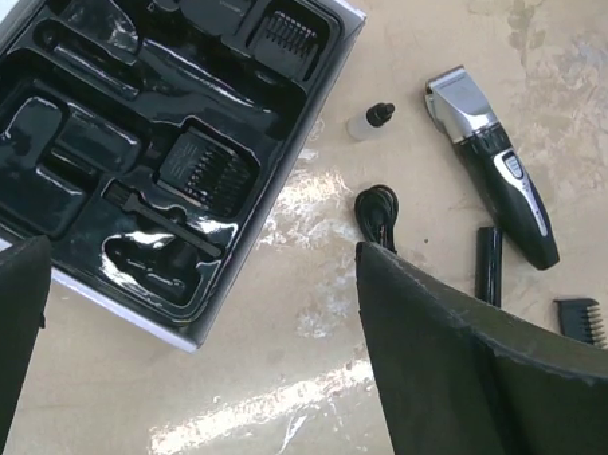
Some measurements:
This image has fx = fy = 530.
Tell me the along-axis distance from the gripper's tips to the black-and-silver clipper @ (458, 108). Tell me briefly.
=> 24 cm forward.
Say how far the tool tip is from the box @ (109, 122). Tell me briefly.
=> About 22 cm from the box @ (109, 122).
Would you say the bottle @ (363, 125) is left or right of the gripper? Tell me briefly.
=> The bottle @ (363, 125)? right.
